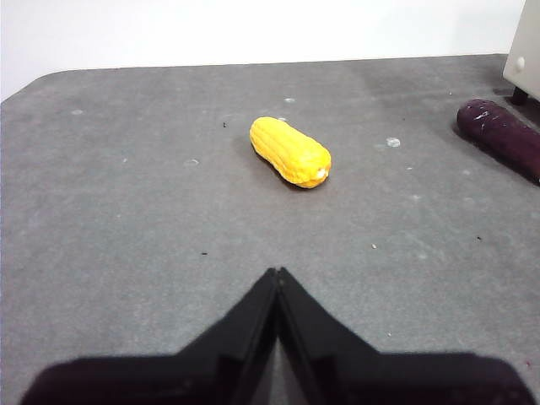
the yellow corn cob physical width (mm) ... 46
